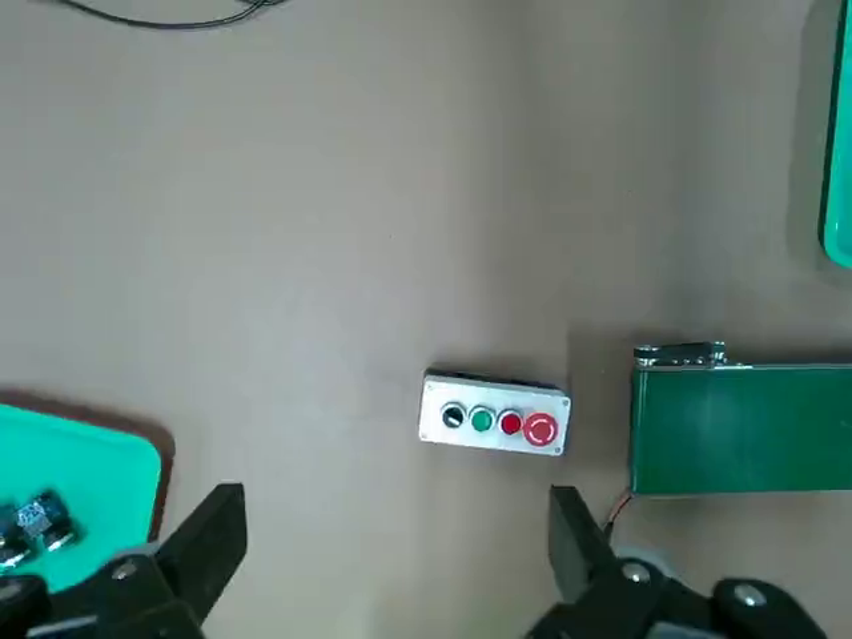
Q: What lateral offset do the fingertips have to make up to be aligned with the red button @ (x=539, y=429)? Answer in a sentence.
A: The left/right displacement of the red button @ (x=539, y=429) relative to the tool tip is 12.6cm to the right.
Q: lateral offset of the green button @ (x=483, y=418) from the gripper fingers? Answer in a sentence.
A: The off-center distance of the green button @ (x=483, y=418) from the gripper centerline is 6.4cm to the right.
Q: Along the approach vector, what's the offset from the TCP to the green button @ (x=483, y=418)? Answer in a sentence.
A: Measured along the approach axis, the fingertips are short of the green button @ (x=483, y=418) by 42.0cm.
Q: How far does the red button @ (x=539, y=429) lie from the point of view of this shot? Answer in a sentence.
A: In camera coordinates, the red button @ (x=539, y=429) has a depth of 57.8cm.
